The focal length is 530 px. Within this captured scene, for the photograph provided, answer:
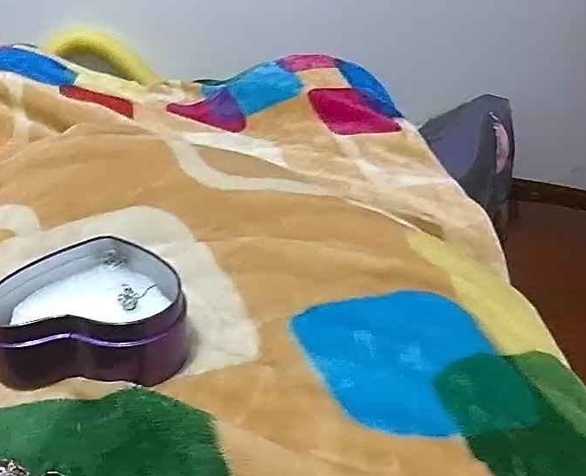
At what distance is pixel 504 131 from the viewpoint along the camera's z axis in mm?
1385

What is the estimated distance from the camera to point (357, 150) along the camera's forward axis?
689 millimetres

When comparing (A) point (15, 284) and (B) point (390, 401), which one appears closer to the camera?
(B) point (390, 401)

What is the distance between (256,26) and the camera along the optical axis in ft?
4.746

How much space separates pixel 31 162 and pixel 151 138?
10.0 cm

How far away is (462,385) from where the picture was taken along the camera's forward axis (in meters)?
0.240

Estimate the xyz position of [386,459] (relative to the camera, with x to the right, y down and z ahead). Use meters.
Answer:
(0.039, 0.081, 0.191)

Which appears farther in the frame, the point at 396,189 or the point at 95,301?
the point at 396,189

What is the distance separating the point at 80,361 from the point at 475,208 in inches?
19.10

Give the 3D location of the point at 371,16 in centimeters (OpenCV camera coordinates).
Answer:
(26.5, -64.5, 146.0)

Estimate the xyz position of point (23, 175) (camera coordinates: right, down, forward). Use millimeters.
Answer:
(-202, -57, 378)

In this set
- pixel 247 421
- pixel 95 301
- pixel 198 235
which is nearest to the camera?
pixel 247 421

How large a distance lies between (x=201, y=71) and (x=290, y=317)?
4.431ft

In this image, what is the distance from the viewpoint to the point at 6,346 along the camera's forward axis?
8.28 inches

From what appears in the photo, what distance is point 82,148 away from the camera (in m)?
0.405

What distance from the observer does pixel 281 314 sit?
0.277 meters

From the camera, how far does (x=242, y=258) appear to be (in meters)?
0.319

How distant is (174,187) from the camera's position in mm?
376

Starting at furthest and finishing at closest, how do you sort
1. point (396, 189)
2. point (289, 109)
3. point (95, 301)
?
point (289, 109), point (396, 189), point (95, 301)

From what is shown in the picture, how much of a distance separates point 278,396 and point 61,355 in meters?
0.099

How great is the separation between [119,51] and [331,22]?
1.959 feet

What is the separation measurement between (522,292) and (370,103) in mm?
855

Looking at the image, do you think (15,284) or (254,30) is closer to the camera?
(15,284)
